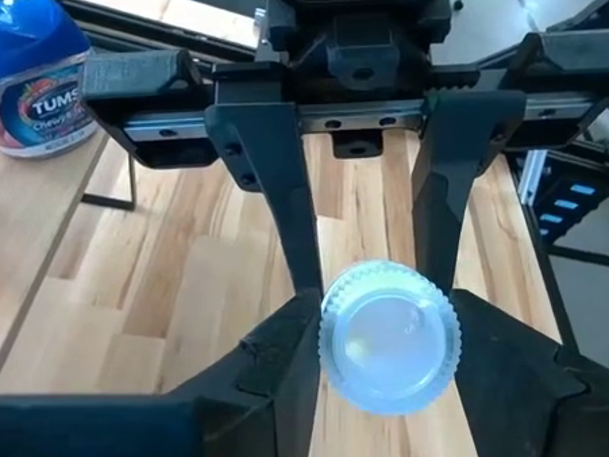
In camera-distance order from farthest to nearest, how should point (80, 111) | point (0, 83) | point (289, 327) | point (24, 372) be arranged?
point (24, 372)
point (80, 111)
point (0, 83)
point (289, 327)

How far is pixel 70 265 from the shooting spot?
43.0cm

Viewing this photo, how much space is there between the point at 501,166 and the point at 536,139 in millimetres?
561

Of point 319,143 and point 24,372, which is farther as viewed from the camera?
point 319,143

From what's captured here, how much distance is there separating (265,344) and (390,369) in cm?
3.0

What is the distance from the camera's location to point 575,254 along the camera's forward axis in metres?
1.887

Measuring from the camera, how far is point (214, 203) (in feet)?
1.669

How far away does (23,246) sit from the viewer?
0.898ft

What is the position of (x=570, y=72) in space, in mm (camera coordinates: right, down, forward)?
(95, -56, 146)

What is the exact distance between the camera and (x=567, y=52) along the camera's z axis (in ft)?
0.481

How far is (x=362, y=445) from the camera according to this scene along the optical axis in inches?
15.27

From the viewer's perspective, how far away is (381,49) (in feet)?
0.466

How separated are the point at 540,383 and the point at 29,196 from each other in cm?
31.4

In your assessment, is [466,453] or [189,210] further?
[189,210]

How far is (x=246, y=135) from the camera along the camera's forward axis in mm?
147

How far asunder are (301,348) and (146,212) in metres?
0.440

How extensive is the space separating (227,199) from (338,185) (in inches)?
5.71

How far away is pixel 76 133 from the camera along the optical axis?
313 mm

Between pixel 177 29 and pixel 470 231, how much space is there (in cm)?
50.6

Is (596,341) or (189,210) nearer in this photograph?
(189,210)

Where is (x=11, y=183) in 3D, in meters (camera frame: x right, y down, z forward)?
(-0.184, -0.028, 0.296)

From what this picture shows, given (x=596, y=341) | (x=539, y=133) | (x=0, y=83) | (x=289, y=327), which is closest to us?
(x=289, y=327)

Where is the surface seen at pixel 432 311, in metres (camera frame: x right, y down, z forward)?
(0.027, 0.018, 0.090)
